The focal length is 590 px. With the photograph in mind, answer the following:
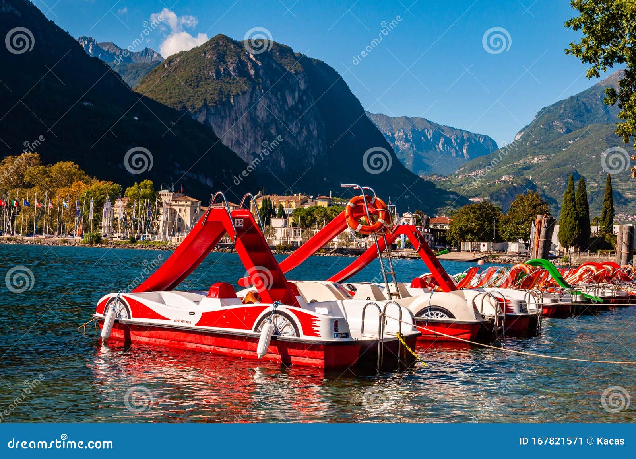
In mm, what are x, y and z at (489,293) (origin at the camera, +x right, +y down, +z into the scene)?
(6301, 2371, 21812)

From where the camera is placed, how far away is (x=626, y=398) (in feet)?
43.4

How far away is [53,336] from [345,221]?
10.1 meters

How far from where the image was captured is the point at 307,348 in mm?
14594

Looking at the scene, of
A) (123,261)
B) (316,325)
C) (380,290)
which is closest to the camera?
(316,325)

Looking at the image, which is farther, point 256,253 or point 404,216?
point 404,216

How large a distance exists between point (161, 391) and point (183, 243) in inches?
242

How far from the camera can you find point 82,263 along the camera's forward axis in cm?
6812

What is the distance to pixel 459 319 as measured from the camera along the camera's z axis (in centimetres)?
1975

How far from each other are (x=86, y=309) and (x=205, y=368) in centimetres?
1399

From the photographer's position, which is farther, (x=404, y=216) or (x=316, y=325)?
(x=404, y=216)

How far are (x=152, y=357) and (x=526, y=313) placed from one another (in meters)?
15.0

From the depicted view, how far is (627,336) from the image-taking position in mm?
23969

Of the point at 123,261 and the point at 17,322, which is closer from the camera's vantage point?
the point at 17,322

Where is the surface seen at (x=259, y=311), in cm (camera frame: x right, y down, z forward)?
(-152, 213, 1541)

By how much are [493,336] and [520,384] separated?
7.05 metres

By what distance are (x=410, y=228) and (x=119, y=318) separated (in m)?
11.2

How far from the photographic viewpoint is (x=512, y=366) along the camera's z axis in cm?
1705

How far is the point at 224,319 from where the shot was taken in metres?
16.1

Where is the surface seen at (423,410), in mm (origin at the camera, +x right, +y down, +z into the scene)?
(2125, 3620, 11883)

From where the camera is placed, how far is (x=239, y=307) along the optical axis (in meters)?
15.8

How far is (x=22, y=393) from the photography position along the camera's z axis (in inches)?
473

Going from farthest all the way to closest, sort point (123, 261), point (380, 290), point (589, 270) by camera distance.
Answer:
point (123, 261) → point (589, 270) → point (380, 290)
